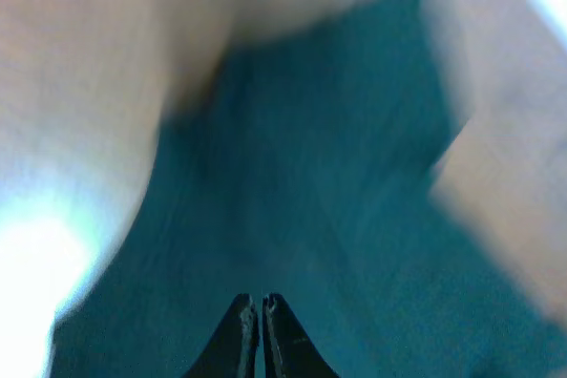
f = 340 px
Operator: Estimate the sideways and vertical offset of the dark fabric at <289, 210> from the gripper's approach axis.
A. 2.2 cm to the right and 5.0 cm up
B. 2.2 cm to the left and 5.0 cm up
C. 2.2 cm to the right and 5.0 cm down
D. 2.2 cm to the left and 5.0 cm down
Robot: C. 2.2 cm to the right and 5.0 cm down
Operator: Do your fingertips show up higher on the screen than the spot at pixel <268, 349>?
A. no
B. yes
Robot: B. yes
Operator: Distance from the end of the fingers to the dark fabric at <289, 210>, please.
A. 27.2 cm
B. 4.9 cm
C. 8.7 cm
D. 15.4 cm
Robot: D. 15.4 cm
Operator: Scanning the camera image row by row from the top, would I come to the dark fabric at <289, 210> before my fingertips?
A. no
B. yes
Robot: B. yes
